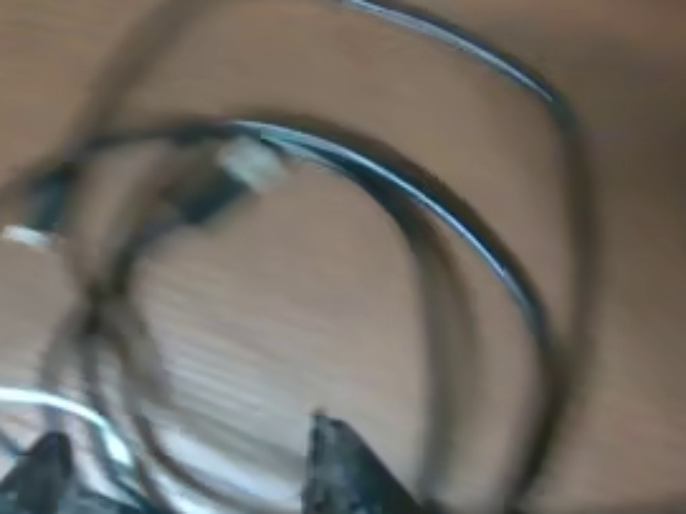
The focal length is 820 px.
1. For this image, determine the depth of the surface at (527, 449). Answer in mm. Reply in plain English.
Its depth is about 240 mm.
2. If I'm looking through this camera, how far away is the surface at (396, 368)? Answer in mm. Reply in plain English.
246 mm, roughly.
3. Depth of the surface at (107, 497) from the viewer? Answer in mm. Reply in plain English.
Its depth is about 251 mm.
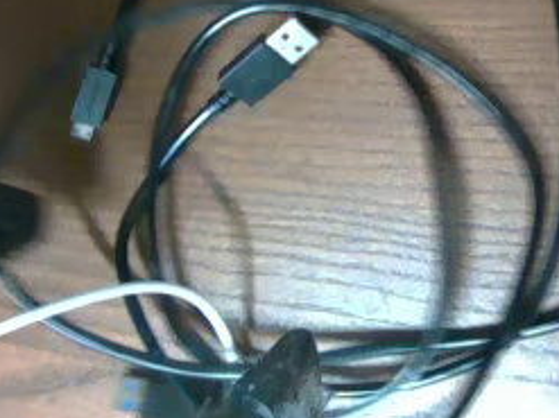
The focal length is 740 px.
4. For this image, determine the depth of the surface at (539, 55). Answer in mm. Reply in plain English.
Its depth is about 212 mm.
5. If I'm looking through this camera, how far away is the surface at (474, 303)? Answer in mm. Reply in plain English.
225 mm, roughly.
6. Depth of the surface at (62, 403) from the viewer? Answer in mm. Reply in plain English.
Its depth is about 287 mm.
